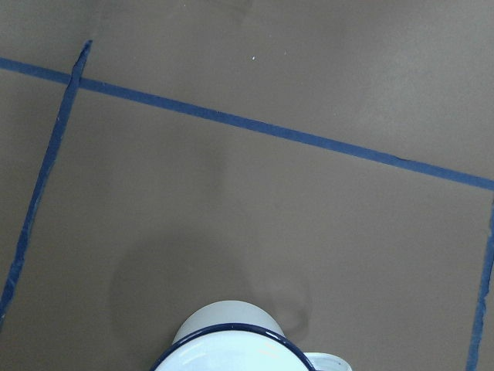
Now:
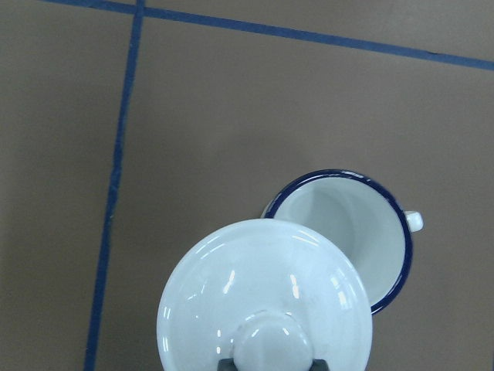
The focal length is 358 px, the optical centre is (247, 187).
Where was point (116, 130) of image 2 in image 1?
[27, 214]
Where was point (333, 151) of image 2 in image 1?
[276, 262]
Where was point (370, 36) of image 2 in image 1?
[332, 134]
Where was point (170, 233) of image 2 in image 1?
[72, 345]
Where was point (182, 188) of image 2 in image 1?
[94, 290]
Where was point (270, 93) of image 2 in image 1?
[211, 187]
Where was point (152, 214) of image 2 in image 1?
[53, 319]
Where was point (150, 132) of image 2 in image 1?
[65, 221]
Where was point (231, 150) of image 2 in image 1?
[158, 250]
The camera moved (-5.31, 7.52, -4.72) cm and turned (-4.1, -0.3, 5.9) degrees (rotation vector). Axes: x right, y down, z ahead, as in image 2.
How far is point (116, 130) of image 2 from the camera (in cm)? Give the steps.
Match in image 1: (27, 214)
Lens distortion: small
Corrected for the turn = (27, 214) rotated by (4.1, 0.3, -5.9) degrees = (33, 211)
Disparity in x = 33 − 116 = -83 px
Pixels from centre = 33 − 247 = -214 px
Depth = (focal length × move right − pixels from centre × move ahead) ÷ disparity = (358 × (-5.31) − (-214) × (-4.72)) ÷ (-83) = (-1900.98 − 1010.08) ÷ (-83) = -2911.06 ÷ (-83) = 35.1 cm
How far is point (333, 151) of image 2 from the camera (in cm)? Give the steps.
Match in image 1: (276, 262)
Lens distortion: small
Corrected for the turn = (276, 262) rotated by (4.1, 0.3, -5.9) degrees = (284, 232)
Disparity in y = 232 − 151 = 81 px
Pixels from centre = 232 − 187 = 45 px
Depth = (focal length × move down − pixels from centre × move ahead) ÷ disparity = (358 × 7.52 − 45 × (-4.72)) ÷ 81 = (2692.16 − (-212.4)) ÷ 81 = 2904.56 ÷ 81 = 35.9 cm
